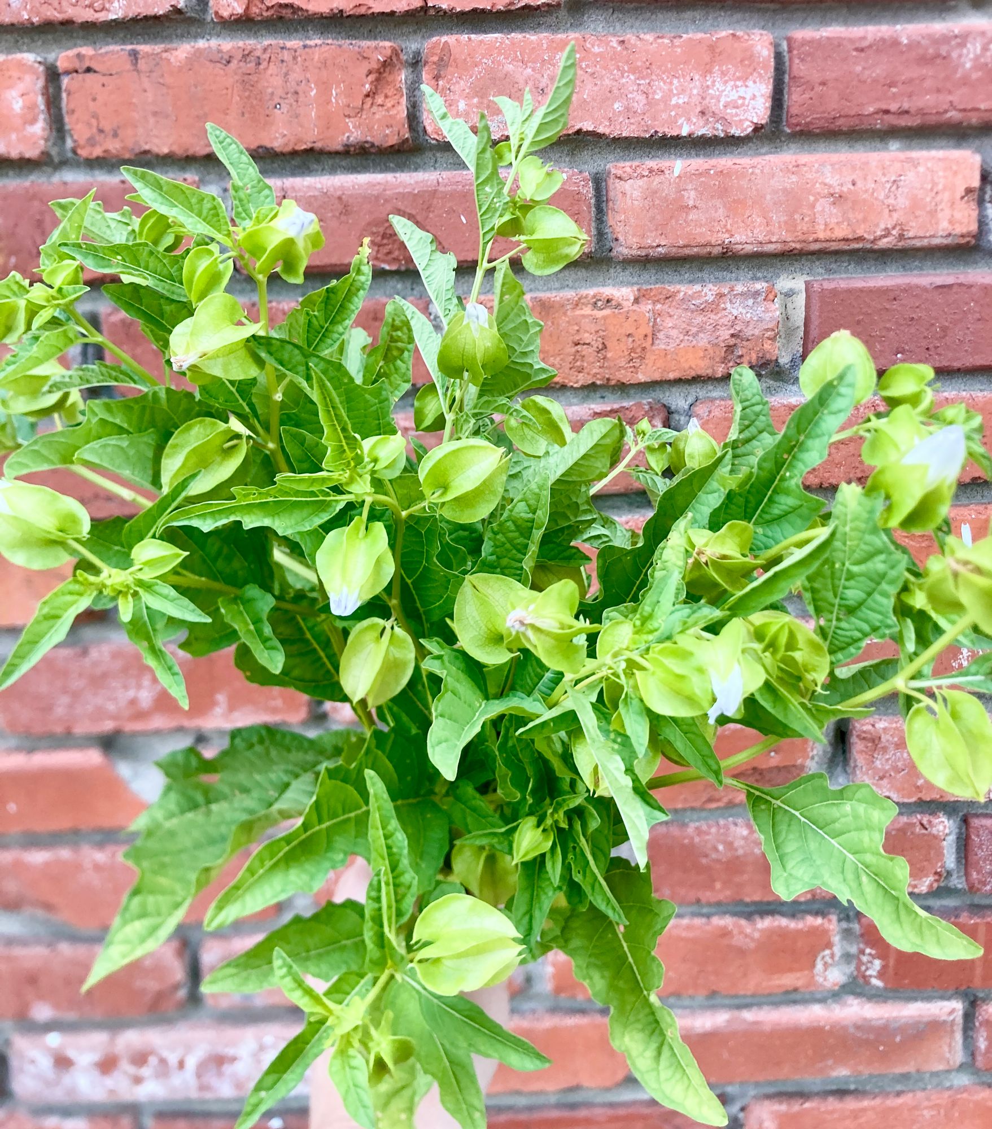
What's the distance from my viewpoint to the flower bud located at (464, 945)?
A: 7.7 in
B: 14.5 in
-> B
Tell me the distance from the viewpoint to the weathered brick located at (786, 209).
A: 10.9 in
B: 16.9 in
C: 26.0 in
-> C
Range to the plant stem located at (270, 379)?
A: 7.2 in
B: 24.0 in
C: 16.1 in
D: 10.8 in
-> C
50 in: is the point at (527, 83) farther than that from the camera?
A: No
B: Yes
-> A
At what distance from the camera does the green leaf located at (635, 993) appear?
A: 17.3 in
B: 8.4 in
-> A
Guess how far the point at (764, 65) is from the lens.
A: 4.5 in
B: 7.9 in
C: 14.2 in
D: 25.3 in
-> D
